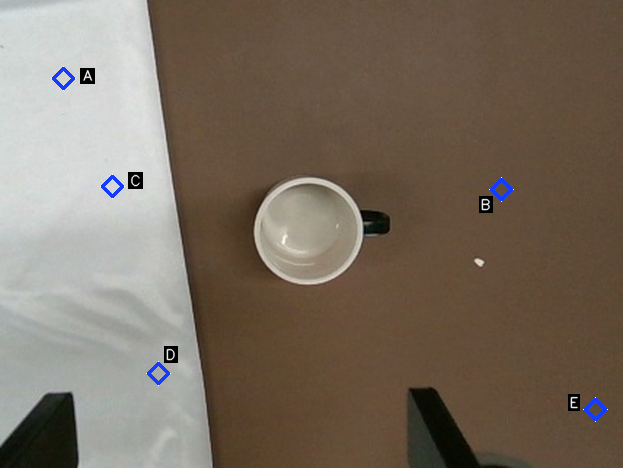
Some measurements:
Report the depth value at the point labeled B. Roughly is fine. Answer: 23 inches
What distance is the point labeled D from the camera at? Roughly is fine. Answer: 23 inches
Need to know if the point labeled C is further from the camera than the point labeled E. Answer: no
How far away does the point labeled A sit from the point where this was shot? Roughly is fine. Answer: 21 inches
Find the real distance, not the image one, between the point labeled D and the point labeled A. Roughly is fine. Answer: 12 inches
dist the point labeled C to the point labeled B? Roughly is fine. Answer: 16 inches
